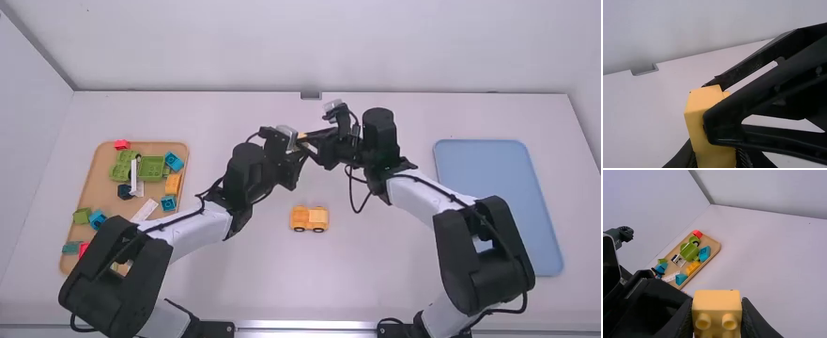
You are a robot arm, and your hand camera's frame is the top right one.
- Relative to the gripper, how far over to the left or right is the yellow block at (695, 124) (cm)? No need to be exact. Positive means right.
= -1
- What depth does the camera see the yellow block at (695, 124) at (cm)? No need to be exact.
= 6
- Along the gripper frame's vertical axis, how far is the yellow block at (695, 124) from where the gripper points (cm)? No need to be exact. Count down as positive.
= -3
